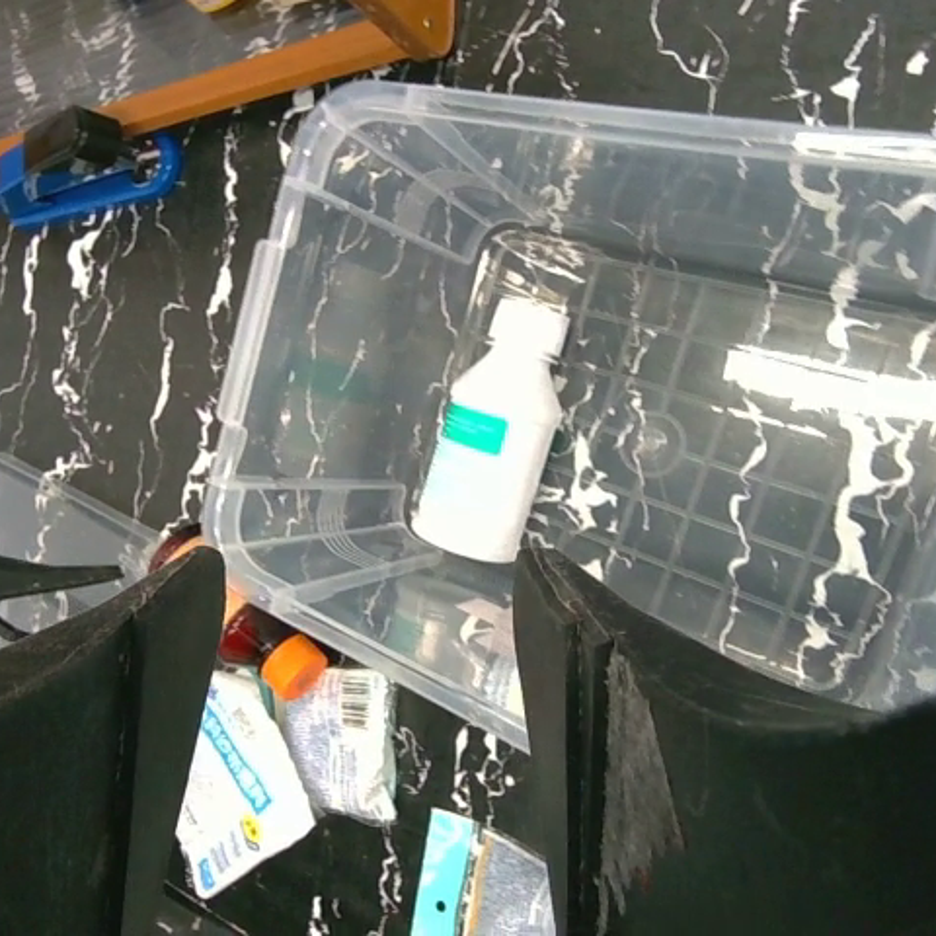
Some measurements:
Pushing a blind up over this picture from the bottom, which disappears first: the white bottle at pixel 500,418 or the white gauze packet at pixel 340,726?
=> The white gauze packet
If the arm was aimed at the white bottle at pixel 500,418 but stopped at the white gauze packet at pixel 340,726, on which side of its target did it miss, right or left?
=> Left
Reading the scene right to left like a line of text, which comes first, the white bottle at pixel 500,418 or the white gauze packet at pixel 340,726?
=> The white bottle
